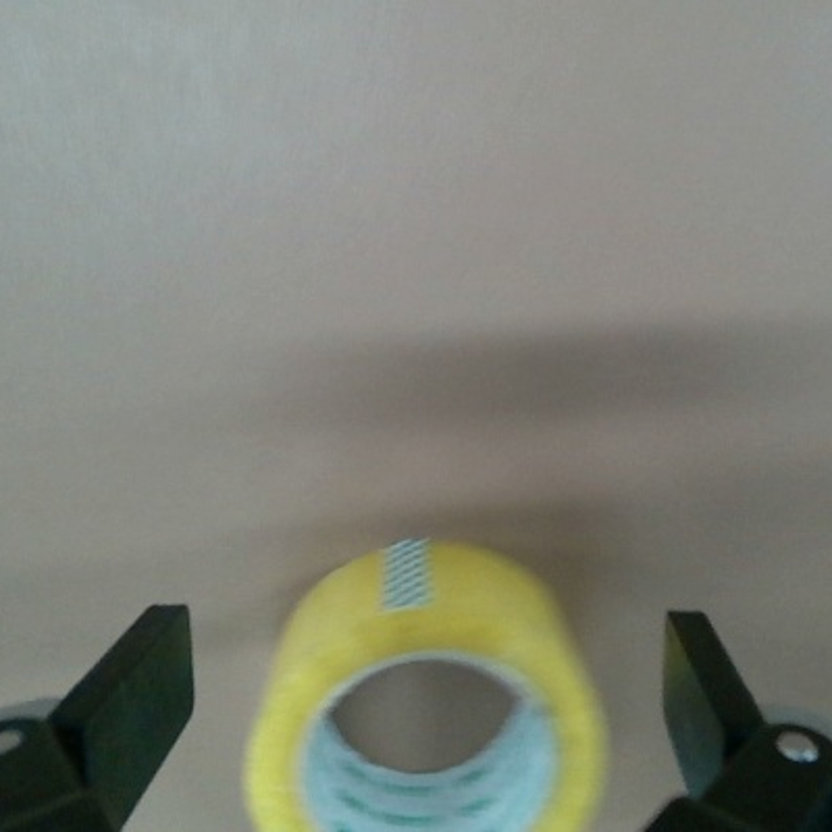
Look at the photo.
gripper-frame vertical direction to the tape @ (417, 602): down
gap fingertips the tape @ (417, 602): 0.077 m
